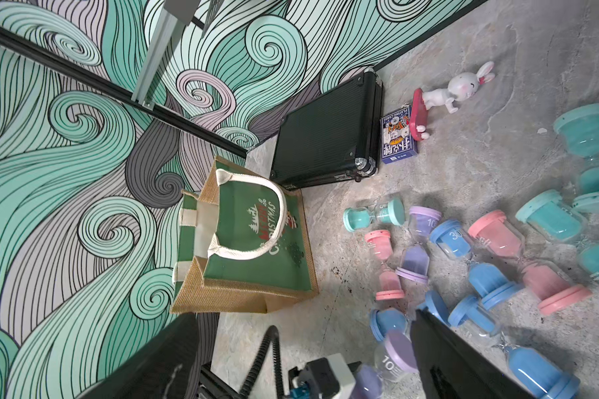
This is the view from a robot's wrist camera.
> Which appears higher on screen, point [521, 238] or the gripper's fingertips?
point [521, 238]
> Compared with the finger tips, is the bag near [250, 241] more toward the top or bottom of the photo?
top
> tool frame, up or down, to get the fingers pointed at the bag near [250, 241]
down
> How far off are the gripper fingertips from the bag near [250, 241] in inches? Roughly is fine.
13 in
